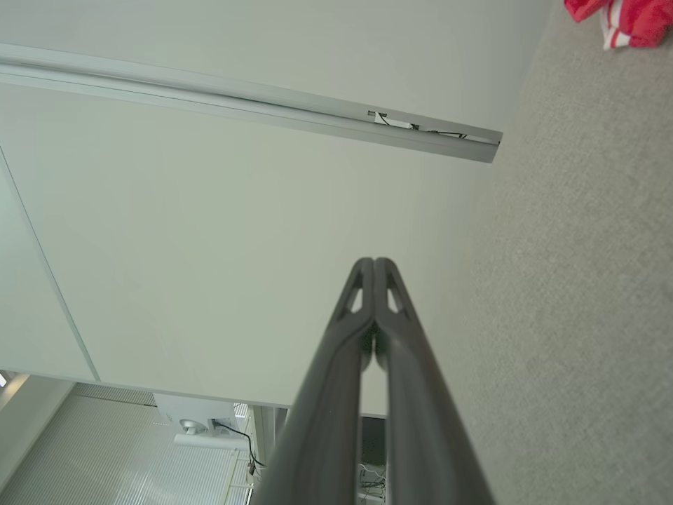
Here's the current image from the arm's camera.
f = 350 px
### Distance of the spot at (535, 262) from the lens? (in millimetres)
234 millimetres

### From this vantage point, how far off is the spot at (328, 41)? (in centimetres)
56.9 centimetres

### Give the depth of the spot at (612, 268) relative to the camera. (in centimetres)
16.2 centimetres

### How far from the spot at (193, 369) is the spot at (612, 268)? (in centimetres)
123.3 centimetres

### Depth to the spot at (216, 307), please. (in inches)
38.7 inches

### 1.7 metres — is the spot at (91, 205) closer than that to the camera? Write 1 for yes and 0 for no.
1

